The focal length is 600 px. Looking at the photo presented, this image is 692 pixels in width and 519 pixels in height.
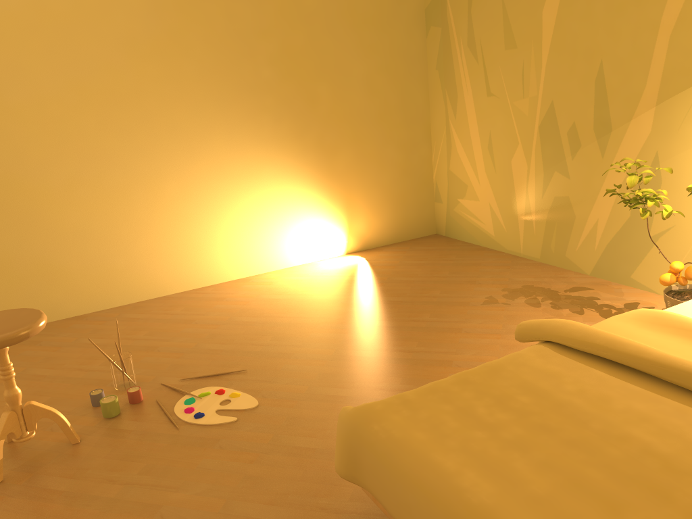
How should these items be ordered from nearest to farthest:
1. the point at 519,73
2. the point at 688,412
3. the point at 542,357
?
the point at 688,412 → the point at 542,357 → the point at 519,73

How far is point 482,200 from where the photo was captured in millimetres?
4526

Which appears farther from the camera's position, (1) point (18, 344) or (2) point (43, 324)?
(1) point (18, 344)

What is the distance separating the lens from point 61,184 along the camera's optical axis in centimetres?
372

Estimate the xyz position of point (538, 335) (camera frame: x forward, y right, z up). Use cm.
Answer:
(194, 62, -25)

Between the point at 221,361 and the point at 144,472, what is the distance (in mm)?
906

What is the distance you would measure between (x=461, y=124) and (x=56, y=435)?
3431 mm

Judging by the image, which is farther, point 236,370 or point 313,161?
point 313,161

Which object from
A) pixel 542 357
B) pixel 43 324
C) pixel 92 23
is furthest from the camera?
pixel 92 23

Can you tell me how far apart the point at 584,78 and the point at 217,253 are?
264 centimetres

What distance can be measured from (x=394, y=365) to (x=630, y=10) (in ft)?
7.35

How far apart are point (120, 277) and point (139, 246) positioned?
24cm

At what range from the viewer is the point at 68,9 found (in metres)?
3.55

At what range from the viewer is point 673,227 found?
3.20 meters

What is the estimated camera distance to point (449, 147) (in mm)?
4755

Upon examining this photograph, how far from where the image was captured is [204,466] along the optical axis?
217cm

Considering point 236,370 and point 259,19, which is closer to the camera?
point 236,370

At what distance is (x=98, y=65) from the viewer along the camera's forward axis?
3.68 meters

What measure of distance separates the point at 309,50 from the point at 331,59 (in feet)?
0.61

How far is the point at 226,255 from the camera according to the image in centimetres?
431

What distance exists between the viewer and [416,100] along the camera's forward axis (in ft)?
15.7

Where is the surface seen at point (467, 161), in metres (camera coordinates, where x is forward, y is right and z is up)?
(4.58, 0.93, 0.75)

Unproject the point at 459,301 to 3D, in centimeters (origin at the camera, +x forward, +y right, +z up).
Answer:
(354, 67, -25)
